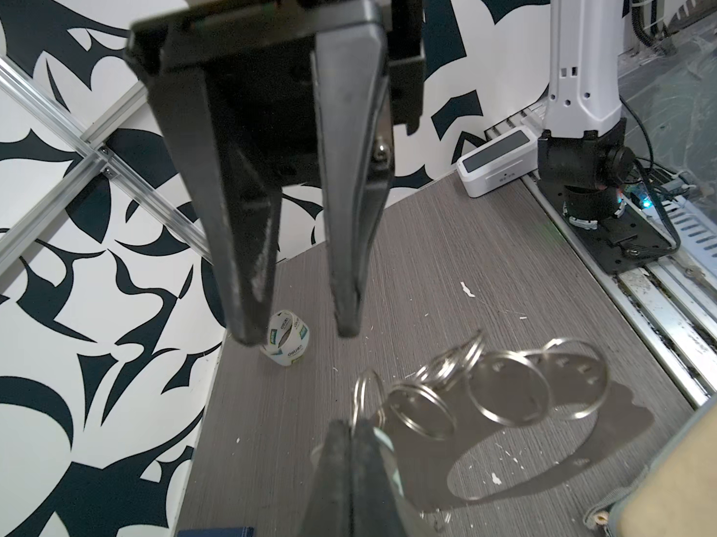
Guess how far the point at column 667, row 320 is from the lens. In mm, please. 366 millimeters
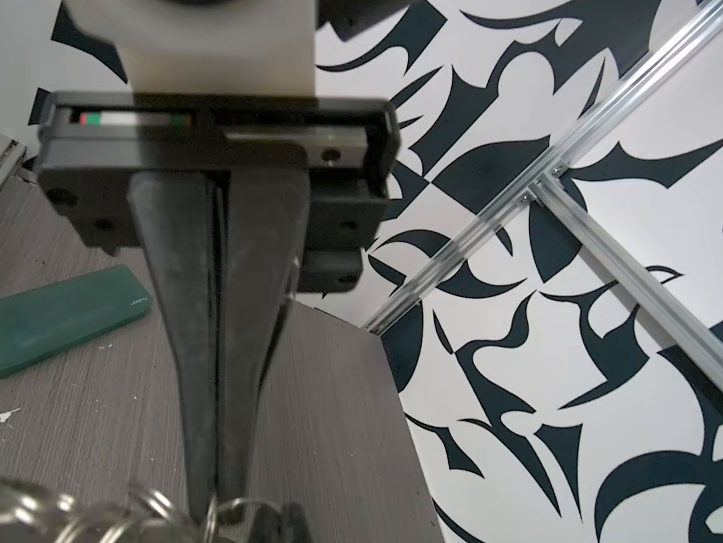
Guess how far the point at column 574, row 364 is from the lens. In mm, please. 669 millimeters
